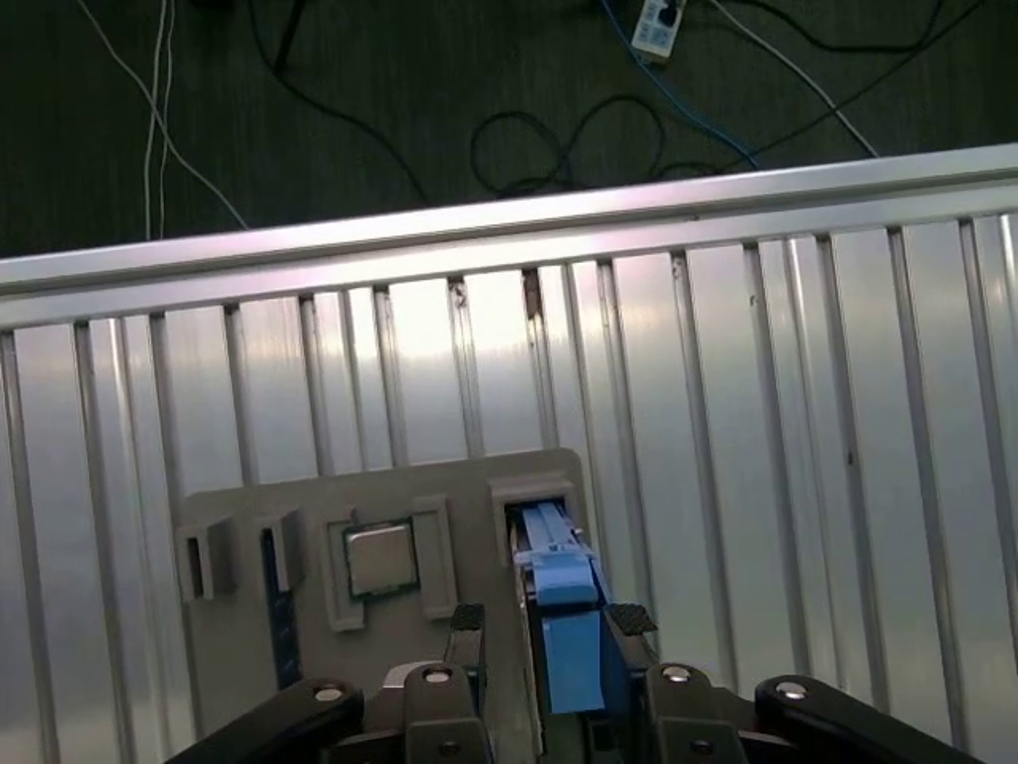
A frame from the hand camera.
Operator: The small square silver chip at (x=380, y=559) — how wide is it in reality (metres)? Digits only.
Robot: 0.033
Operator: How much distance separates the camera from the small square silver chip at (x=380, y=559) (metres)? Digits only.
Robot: 0.314
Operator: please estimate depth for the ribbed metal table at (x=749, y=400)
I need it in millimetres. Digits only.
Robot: 338
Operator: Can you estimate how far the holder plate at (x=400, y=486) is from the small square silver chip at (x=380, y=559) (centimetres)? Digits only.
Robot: 3.7
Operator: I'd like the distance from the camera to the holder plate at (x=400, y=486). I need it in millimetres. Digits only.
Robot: 324
